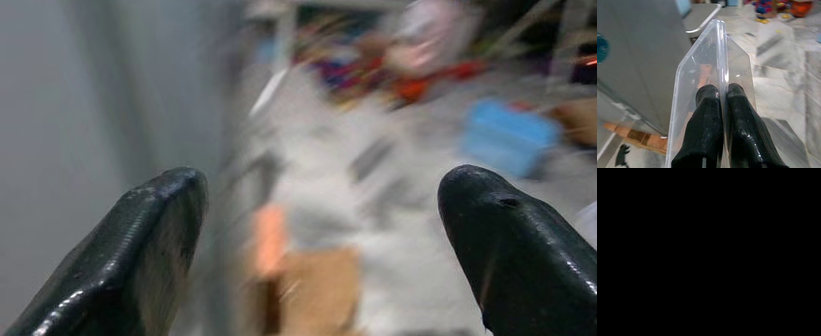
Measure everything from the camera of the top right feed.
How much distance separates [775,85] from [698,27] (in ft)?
2.144

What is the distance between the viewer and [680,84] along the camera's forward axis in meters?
0.161

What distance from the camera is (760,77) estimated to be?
1071mm

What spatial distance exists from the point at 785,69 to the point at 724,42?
1.131m

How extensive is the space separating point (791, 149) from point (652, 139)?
734mm

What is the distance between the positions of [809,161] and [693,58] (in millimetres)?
872

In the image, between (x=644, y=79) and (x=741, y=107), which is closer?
(x=741, y=107)

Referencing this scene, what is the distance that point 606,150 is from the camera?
86.5cm

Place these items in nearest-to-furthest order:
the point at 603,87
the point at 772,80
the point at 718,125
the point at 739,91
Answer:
the point at 718,125, the point at 739,91, the point at 603,87, the point at 772,80

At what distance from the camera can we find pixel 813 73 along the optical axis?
1.011 m

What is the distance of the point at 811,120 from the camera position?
2.715 feet

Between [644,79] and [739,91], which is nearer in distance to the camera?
[739,91]

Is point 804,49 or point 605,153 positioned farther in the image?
point 804,49

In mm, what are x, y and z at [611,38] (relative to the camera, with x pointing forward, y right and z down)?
(343, -236, -109)

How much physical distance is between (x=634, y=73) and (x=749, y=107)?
0.429 m

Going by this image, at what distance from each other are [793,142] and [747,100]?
88.7 centimetres

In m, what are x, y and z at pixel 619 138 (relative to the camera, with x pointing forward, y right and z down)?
(0.935, -0.587, 0.363)

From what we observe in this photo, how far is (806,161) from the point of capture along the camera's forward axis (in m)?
0.716

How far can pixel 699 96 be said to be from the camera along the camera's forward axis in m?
0.087

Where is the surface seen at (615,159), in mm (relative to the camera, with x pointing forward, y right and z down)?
(885, -582, 477)

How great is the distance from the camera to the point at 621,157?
0.888 meters

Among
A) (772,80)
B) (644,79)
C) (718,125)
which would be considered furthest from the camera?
(772,80)

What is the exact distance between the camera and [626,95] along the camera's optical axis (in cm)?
40.1
